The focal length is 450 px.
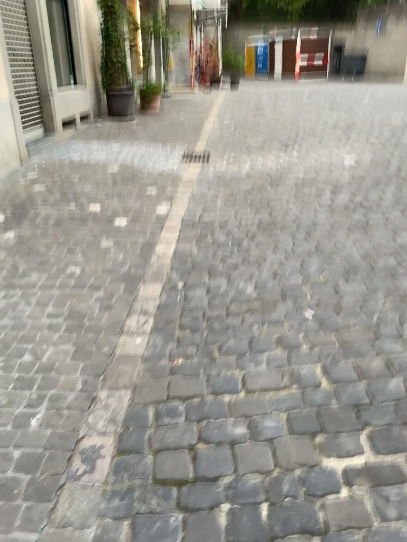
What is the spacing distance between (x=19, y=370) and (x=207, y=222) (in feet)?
6.63

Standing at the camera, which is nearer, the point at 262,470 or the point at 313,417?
the point at 262,470

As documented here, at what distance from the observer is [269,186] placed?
4469mm

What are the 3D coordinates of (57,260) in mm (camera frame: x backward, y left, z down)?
(-3137, 1020, -62)

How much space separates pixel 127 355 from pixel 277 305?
34.9 inches

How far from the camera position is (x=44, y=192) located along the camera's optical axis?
14.5ft

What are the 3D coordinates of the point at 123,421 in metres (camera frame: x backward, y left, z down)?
(-1.88, 0.34, 0.63)

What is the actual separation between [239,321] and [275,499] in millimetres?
1049

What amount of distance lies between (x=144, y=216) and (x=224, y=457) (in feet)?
8.49

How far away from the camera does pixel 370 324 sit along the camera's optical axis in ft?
7.64

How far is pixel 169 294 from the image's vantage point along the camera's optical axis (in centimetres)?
276

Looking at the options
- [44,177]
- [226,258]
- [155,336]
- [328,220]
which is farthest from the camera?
[44,177]

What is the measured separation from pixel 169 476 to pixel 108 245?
6.70 feet

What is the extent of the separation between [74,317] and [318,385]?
53.7 inches

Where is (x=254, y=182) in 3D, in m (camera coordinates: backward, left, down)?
(-4.62, -0.51, -0.89)

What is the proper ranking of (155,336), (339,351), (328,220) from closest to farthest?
(339,351), (155,336), (328,220)

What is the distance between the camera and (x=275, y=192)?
4285 mm

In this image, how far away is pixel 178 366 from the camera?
2.17 metres

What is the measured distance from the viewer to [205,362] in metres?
2.18

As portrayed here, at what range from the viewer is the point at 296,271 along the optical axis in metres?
2.88

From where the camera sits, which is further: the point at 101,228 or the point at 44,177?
the point at 44,177

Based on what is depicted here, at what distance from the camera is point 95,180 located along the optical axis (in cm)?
477

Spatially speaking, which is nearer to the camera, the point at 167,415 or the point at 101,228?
the point at 167,415
